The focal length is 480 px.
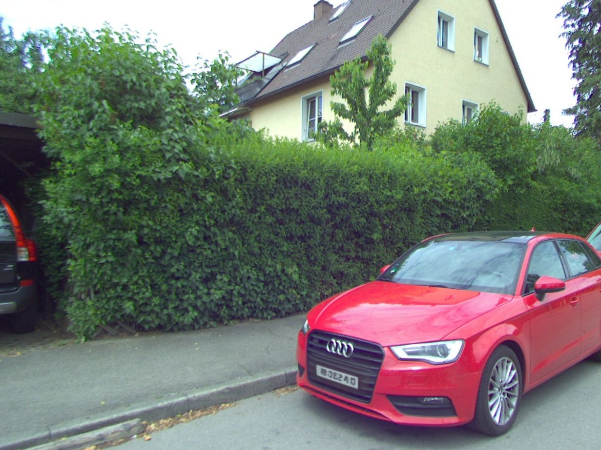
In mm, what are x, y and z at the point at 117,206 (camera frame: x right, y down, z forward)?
(-1983, -190, 5311)

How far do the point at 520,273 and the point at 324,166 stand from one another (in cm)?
343

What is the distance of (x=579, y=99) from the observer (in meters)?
17.0

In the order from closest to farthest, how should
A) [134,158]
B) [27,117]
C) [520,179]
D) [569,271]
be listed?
[569,271] < [134,158] < [27,117] < [520,179]

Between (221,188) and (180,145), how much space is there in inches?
29.8

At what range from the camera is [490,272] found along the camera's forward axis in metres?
5.24

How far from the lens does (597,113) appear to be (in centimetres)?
1564

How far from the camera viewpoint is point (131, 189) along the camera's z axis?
17.6 ft

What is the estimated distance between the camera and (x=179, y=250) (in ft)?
19.0

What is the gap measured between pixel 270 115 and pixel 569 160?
11820mm

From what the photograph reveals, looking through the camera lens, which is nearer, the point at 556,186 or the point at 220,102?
the point at 220,102

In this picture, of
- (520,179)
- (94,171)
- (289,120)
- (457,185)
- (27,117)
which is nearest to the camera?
(94,171)

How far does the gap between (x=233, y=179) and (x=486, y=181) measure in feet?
18.7

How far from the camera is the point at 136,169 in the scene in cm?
526

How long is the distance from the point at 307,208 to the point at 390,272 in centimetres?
202

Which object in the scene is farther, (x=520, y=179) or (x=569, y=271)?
(x=520, y=179)

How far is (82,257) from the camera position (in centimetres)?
551

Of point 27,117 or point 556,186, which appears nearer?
point 27,117

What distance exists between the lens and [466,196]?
917 cm

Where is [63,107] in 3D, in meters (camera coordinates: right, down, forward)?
(-2.50, -1.19, 5.15)

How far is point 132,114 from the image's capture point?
18.5ft

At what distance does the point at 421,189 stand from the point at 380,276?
377 cm

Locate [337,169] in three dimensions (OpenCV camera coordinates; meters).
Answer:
(0.54, -0.77, 7.05)
